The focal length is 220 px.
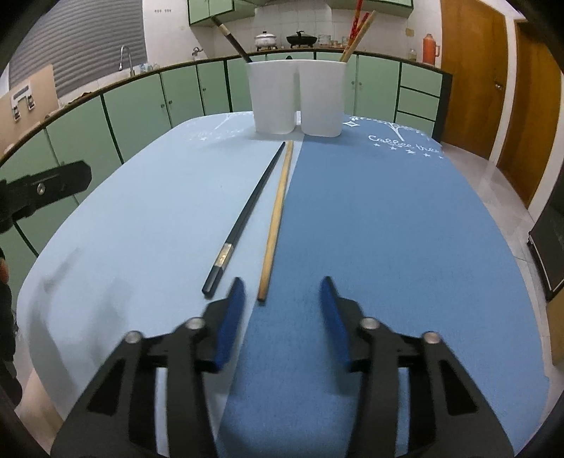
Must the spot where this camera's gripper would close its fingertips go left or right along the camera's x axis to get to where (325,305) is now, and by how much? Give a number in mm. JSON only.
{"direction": "right", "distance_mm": 21}

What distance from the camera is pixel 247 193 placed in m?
0.204

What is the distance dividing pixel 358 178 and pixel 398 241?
9.3cm

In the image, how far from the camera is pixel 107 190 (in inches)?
9.61

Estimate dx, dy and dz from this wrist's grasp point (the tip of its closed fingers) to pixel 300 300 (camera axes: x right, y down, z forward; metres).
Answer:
(0.009, 0.005, -0.007)

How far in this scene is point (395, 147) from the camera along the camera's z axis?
285 mm

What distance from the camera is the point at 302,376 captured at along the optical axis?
9.0 centimetres

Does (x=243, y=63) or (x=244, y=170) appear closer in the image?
(x=244, y=170)

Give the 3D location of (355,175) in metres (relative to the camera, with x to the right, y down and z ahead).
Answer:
(0.079, -0.060, 0.221)

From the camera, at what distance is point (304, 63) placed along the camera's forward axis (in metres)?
0.232

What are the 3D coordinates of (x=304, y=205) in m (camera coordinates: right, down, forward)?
(0.018, -0.021, 0.186)

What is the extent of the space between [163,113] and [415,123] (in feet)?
6.777

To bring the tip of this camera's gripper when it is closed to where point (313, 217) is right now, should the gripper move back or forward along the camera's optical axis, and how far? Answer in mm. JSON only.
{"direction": "forward", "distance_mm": 45}

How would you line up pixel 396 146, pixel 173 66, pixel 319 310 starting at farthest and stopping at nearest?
pixel 173 66 → pixel 396 146 → pixel 319 310

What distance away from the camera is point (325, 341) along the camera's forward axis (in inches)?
4.07

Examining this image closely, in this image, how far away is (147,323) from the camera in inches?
4.29

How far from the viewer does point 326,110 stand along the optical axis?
0.281 metres

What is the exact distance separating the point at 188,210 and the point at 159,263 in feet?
0.204

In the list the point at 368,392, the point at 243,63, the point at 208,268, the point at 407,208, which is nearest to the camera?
the point at 368,392

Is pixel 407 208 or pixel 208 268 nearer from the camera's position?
pixel 208 268

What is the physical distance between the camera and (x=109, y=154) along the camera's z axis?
100.9 centimetres

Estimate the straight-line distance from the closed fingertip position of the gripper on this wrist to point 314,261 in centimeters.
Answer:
2.8

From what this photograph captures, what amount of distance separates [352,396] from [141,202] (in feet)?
0.855

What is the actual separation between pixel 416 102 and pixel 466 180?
1.718 metres

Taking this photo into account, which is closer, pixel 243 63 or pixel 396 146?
pixel 396 146

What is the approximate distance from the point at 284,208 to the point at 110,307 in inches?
6.53

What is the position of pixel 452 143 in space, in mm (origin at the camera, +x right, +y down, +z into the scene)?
(1944, -995, 1768)
